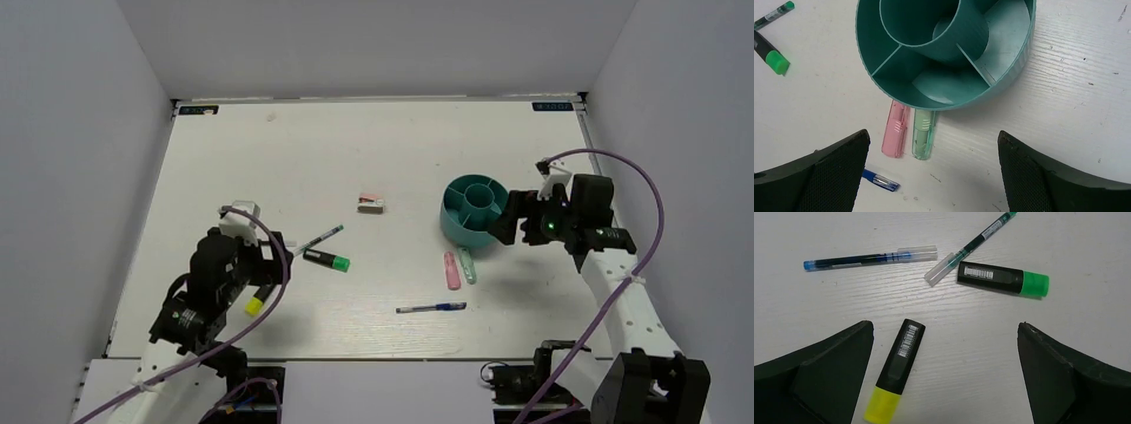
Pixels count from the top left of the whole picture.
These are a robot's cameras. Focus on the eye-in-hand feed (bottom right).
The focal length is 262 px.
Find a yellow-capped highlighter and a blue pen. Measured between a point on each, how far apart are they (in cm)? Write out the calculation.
Yellow-capped highlighter: at (895, 368), depth ≈ 25.8 cm
Blue pen: at (868, 259), depth ≈ 28.0 cm
Offset in the image plane ≈ 11.7 cm
Depth offset = 28.0 - 25.8 = 2.2 cm
Total distance = √(offset in the image plane² + depth offset²) = √(11.7² + 2.2²) = 11.9 cm
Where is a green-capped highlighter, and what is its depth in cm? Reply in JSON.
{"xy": [1003, 278], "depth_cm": 29.1}
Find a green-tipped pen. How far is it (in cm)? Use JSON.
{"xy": [975, 246], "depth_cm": 30.2}
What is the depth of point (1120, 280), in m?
0.331
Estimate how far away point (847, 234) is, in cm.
28.7
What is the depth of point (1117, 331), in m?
0.318
